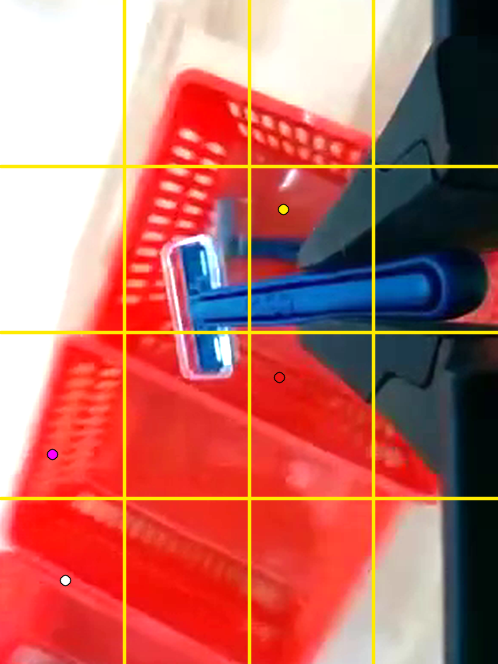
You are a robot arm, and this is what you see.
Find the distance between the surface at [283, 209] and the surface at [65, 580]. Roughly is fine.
20 centimeters

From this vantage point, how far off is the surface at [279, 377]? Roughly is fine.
25 centimeters

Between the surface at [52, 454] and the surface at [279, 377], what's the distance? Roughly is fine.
11 centimeters

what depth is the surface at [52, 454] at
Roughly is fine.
26 centimeters

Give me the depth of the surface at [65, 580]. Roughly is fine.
26 centimeters

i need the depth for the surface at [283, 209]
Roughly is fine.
25 centimeters

